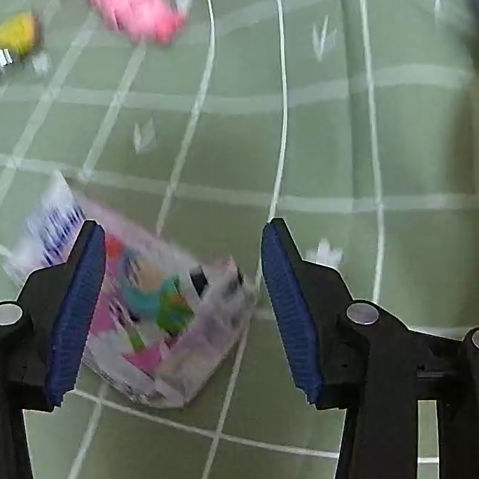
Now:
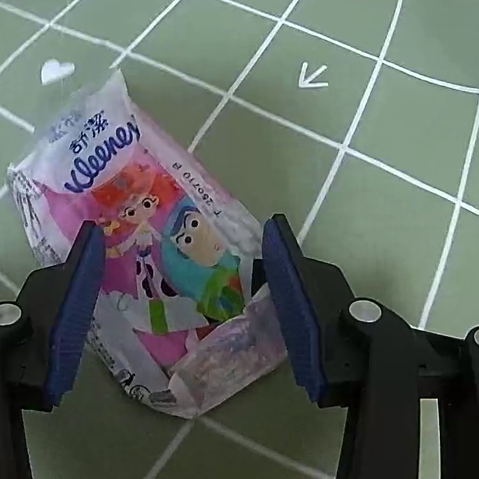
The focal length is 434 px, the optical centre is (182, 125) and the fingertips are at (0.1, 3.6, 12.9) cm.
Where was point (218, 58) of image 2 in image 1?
[81, 144]
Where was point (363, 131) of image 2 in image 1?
[190, 165]
